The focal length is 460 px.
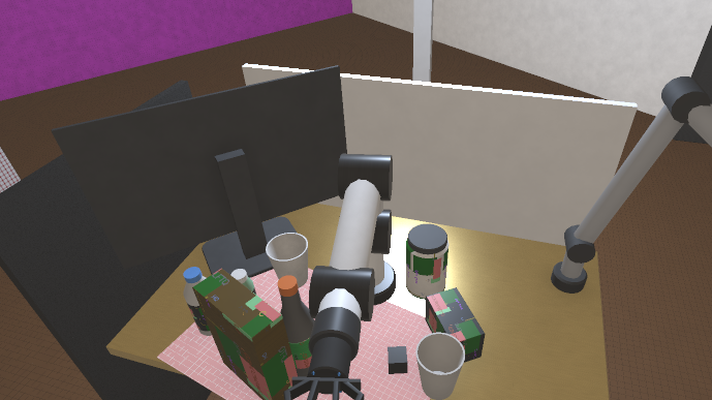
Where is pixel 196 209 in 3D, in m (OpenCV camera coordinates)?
(-0.335, 0.020, 1.009)

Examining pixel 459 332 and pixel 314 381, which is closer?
pixel 314 381

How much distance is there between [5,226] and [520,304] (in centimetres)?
96.3

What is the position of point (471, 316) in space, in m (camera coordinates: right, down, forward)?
(0.216, 0.218, 0.847)

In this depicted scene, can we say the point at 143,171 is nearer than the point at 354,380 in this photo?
No

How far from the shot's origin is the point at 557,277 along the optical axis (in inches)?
37.88

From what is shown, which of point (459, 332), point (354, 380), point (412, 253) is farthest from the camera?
point (412, 253)

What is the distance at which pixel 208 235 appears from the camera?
105.6 cm

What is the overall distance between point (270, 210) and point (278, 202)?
27 millimetres

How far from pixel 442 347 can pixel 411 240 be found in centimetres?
21.6

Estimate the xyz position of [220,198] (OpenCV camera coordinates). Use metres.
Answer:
(-0.289, -0.002, 1.022)

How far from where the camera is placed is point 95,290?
1032mm

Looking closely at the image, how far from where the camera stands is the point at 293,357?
807 millimetres

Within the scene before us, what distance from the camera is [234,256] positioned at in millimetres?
1117

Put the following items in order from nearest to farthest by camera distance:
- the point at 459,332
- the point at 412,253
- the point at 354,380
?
1. the point at 354,380
2. the point at 459,332
3. the point at 412,253

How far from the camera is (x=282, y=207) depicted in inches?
43.62

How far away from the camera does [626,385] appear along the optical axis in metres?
1.414

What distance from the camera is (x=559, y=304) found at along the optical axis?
0.944 m

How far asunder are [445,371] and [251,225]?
0.526 m

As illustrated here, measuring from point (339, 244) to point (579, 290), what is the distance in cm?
54.6

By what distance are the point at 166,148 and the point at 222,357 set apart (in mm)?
406

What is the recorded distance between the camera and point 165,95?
3.726 feet
